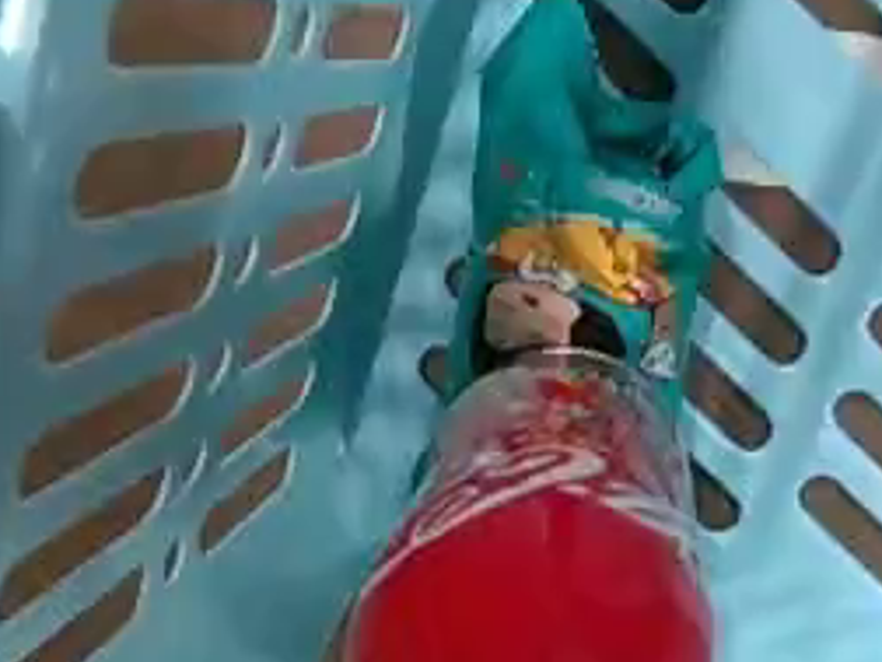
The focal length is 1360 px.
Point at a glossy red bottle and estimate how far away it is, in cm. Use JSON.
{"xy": [526, 653], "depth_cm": 15.9}
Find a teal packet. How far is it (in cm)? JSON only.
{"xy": [596, 180], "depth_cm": 27.9}
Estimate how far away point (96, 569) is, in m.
0.209
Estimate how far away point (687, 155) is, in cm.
28.6
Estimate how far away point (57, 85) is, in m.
0.147
